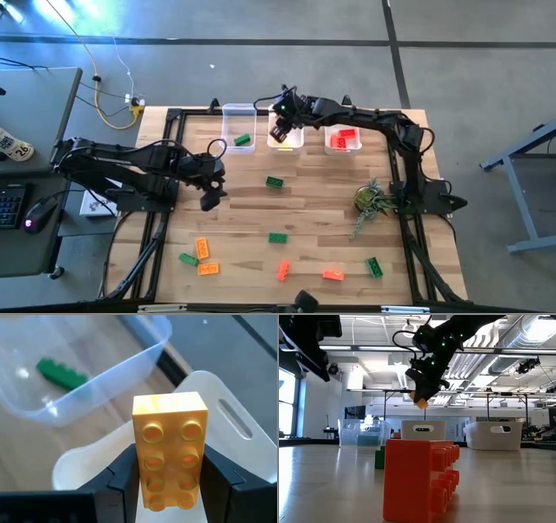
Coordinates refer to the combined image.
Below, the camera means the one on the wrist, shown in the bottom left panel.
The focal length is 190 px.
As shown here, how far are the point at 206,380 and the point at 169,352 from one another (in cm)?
10.1

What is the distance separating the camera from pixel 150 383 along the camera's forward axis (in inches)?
11.31

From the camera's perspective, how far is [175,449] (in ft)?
0.269

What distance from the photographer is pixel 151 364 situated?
10.16 inches

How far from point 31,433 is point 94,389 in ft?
0.367

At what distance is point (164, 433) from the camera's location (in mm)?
79

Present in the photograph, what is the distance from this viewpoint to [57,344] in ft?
0.975

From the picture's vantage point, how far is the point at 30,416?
18.7cm

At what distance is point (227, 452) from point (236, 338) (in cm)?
147.6

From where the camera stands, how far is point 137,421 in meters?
0.078

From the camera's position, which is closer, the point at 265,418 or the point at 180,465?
the point at 180,465

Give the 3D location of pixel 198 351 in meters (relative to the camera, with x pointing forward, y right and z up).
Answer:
(1.350, 0.439, 0.492)

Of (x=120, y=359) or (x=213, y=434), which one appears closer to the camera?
(x=213, y=434)

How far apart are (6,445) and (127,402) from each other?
165 millimetres

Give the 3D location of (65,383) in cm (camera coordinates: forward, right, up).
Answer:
(24.7, -9.4, 4.5)

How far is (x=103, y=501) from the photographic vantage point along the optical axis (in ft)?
0.160

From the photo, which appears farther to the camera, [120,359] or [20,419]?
[120,359]

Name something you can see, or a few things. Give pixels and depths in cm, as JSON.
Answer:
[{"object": "yellow brick", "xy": [172, 449], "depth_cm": 8.2}]
